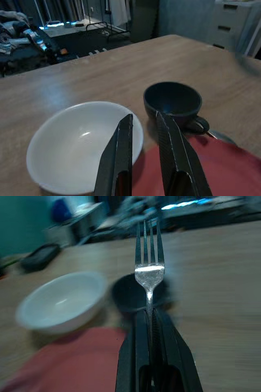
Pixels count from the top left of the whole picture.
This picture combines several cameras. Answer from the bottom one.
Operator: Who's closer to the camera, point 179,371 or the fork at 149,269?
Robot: point 179,371
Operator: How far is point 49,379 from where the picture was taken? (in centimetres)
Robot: about 20.8 centimetres
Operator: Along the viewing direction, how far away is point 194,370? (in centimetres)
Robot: about 6.4 centimetres
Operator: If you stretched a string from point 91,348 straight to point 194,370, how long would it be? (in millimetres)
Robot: about 188 millimetres
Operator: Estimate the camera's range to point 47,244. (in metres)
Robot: about 0.693 metres
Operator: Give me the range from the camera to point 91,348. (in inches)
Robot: about 9.0 inches
